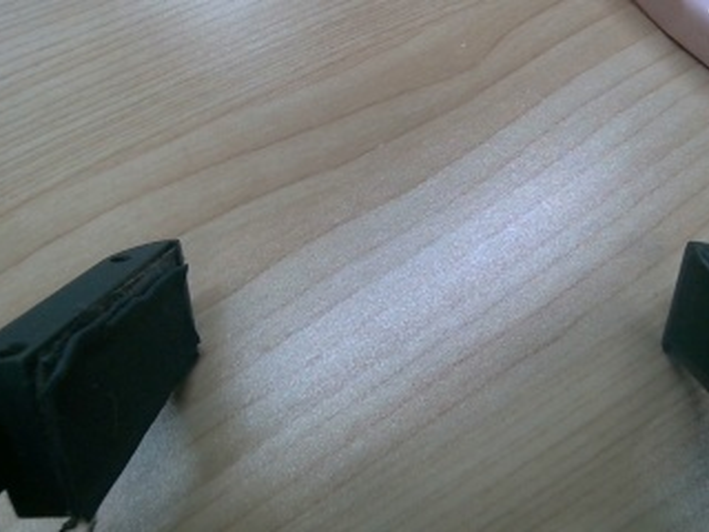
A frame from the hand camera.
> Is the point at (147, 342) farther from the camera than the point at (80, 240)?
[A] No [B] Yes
[A] No
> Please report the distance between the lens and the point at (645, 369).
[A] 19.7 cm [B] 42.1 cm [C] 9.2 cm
[C] 9.2 cm
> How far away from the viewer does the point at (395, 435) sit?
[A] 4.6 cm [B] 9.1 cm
[B] 9.1 cm
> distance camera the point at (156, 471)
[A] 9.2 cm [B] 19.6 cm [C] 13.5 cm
[A] 9.2 cm
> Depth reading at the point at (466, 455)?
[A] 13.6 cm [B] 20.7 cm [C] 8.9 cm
[C] 8.9 cm
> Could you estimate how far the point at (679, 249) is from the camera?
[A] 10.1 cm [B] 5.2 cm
[A] 10.1 cm
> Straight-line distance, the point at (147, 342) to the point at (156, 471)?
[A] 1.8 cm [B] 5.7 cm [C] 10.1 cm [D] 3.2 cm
[D] 3.2 cm
